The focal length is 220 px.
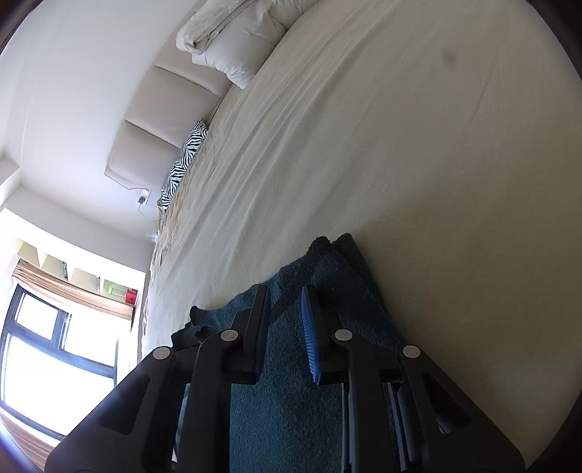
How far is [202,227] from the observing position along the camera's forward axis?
0.420 m

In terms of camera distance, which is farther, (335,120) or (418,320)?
(335,120)

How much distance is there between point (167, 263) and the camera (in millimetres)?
666

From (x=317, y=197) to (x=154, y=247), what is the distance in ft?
7.624

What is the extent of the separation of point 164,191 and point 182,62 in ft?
2.911

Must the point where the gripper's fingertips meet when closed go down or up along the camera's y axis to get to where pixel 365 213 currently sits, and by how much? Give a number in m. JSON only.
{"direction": "up", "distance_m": 0.049}

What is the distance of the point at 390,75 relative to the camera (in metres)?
0.144

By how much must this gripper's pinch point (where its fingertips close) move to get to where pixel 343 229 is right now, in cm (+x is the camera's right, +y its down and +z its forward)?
(3.7, -3.9, 1.4)

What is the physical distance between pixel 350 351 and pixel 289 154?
0.687 ft

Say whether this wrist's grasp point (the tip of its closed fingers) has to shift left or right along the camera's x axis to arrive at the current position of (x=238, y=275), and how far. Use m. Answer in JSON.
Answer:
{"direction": "left", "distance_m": 0.051}

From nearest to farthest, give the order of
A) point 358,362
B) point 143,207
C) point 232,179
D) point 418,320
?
point 358,362, point 418,320, point 232,179, point 143,207

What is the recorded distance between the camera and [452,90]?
0.311ft

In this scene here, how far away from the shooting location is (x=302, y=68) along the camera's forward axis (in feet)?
1.021

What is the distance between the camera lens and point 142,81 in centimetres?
101.9

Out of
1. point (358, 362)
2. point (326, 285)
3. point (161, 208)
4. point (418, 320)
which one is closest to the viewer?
point (358, 362)

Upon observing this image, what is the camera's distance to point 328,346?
71 millimetres

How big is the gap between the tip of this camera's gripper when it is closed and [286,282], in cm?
2.7

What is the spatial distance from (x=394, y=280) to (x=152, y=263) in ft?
4.149

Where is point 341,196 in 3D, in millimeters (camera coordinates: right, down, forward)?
(39, -26, 154)

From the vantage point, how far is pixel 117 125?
1.209 m

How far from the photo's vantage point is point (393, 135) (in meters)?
0.130

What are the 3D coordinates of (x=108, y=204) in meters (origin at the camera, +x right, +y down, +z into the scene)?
(-1.680, -0.275, 1.624)

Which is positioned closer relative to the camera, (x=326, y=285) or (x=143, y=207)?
(x=326, y=285)

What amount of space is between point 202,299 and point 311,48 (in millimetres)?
481

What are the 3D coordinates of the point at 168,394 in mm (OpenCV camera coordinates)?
(-35, 47, 47)

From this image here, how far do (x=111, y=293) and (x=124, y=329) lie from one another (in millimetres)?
445
